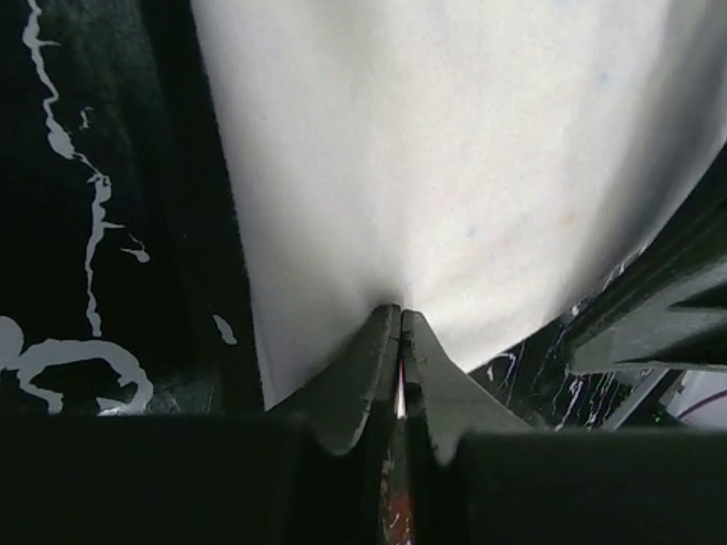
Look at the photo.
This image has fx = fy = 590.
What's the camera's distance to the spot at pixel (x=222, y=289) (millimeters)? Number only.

114

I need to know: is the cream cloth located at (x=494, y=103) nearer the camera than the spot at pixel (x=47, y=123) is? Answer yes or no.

no

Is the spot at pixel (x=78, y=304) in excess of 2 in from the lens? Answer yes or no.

yes

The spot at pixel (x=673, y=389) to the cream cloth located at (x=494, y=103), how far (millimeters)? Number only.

543

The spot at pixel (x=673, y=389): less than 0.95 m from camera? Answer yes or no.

yes

